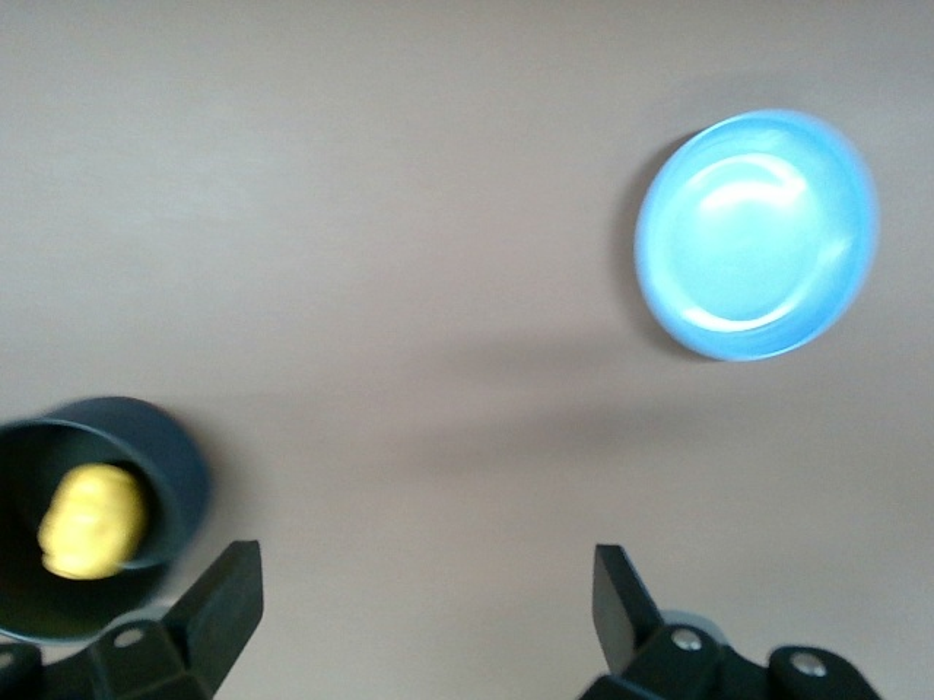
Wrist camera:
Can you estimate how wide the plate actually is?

Approximately 20.7cm.

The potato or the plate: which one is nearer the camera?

The potato is closer.

